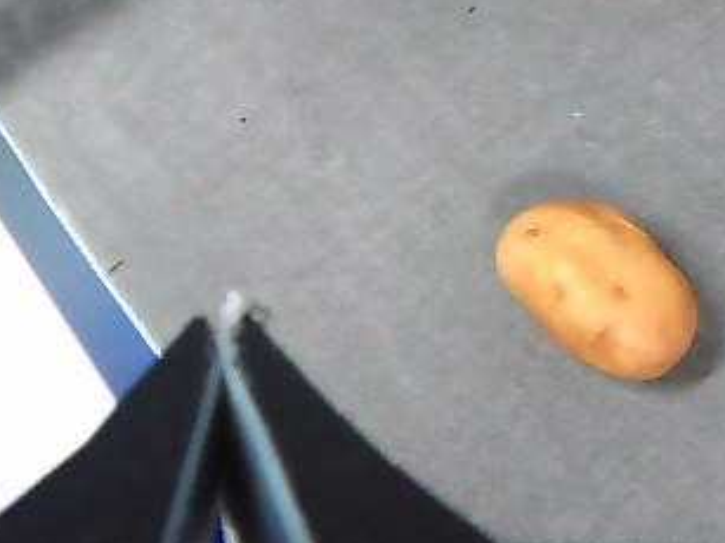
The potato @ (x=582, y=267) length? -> ~3.4 inches
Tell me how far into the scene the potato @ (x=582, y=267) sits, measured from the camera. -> ~18.1 inches
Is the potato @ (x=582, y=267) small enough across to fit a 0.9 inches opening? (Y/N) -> N
